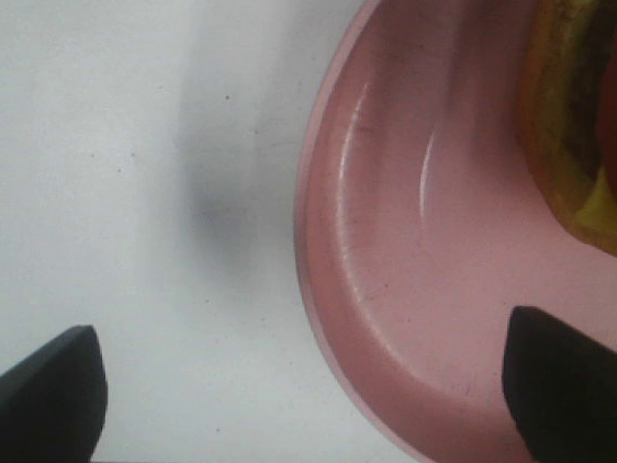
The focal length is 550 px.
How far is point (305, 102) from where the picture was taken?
167mm

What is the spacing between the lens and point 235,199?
174 millimetres

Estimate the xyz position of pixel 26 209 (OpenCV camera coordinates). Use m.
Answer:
(-0.086, -0.007, 0.167)

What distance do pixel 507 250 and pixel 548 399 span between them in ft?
0.316

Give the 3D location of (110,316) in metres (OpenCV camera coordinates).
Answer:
(-0.065, 0.028, 0.180)

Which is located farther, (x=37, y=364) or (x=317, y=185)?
(x=317, y=185)

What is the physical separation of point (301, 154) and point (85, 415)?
90 millimetres

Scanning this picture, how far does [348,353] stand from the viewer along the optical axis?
185 mm

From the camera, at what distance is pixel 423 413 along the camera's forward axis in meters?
0.195

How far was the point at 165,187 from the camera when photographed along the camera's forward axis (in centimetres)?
17.0

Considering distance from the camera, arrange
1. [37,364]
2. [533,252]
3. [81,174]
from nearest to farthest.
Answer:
1. [37,364]
2. [81,174]
3. [533,252]

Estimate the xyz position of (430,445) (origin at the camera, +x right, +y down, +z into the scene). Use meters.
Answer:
(0.041, 0.072, 0.189)

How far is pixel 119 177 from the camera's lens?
16.7 cm

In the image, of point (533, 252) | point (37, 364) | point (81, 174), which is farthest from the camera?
point (533, 252)

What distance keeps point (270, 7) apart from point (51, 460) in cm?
12.7

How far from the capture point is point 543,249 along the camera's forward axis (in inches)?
7.66

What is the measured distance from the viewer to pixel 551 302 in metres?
0.202

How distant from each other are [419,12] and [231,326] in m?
0.115

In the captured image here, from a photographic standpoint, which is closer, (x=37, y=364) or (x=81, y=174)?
(x=37, y=364)

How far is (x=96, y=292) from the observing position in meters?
0.177

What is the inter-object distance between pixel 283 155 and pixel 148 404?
0.098 metres

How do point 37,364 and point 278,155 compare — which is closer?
point 37,364
